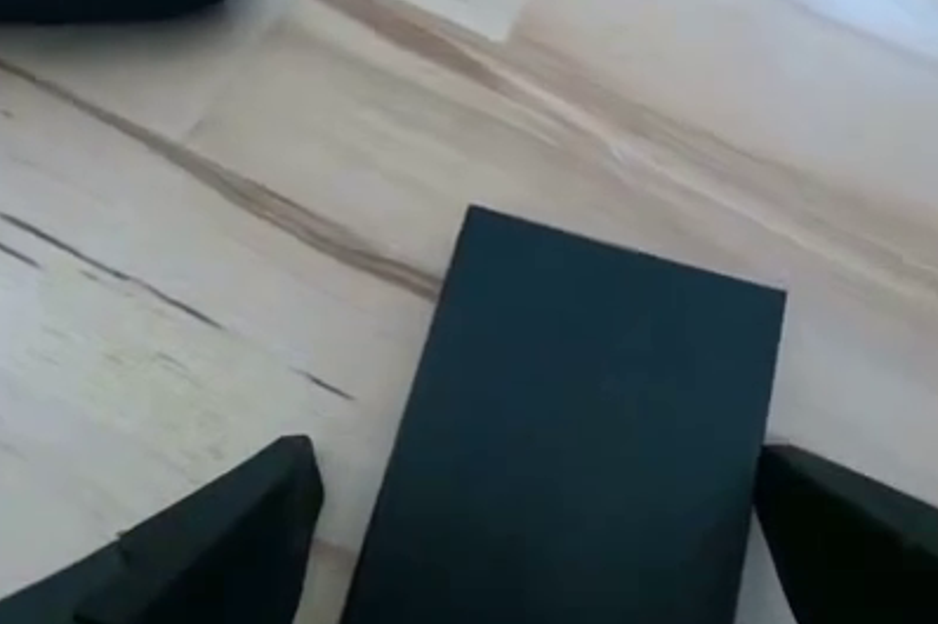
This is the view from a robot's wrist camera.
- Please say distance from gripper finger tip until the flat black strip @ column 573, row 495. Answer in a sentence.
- Measured from the fingertips, the flat black strip @ column 573, row 495 is 0.6 inches away.
